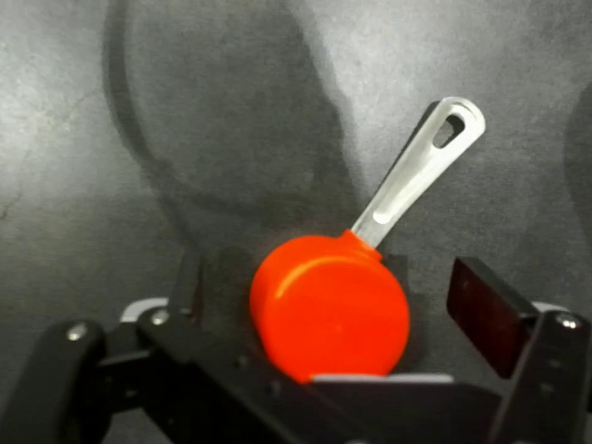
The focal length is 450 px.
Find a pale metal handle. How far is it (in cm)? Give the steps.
Position in the image: (426, 159)
Edge pixels: (353, 232), (473, 104)
Apparent span = √((473 − 353)² + (232 − 104)²) = 175 px
Real span ≈ 6.9 cm
Distance from the camera = focal length × real span ÷ apparent span = 450 × 6.9 ÷ 175 = 17.7 cm
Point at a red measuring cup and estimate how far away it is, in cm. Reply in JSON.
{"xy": [327, 300], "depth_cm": 14.8}
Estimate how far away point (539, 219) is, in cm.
18.7
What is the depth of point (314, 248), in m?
0.160
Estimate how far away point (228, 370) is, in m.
0.087
